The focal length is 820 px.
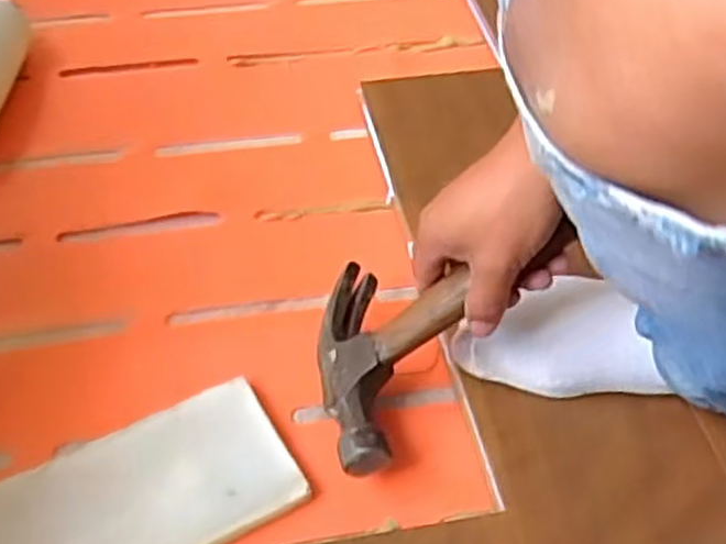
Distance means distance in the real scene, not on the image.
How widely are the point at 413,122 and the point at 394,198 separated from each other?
9.9 cm

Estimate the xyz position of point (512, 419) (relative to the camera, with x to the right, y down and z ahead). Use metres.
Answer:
(0.102, 0.101, 0.563)

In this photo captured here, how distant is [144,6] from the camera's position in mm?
873

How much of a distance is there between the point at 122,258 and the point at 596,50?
0.51 m

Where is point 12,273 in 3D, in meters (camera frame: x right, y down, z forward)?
(-0.271, 0.001, 0.629)

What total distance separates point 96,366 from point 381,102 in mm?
362

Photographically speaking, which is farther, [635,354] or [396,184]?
[396,184]

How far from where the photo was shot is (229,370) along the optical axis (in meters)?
0.59

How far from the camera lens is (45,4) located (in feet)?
2.83

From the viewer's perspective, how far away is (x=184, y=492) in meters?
0.51

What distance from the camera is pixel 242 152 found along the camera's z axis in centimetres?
74.0

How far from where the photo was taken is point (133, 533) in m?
0.49

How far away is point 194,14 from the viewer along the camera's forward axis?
872mm

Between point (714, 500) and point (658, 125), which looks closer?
point (658, 125)

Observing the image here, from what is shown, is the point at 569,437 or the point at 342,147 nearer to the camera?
the point at 569,437

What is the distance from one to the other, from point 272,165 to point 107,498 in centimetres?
33.6

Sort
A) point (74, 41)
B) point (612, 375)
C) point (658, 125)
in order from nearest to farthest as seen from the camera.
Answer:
point (658, 125) < point (612, 375) < point (74, 41)

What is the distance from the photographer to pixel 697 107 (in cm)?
19.7

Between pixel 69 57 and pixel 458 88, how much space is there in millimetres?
379

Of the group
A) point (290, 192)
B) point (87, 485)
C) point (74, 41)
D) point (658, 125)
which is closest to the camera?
point (658, 125)

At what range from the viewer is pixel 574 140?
23.1cm

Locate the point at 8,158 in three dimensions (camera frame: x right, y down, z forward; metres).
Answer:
(-0.313, -0.099, 0.725)

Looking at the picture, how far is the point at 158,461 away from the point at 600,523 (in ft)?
0.93
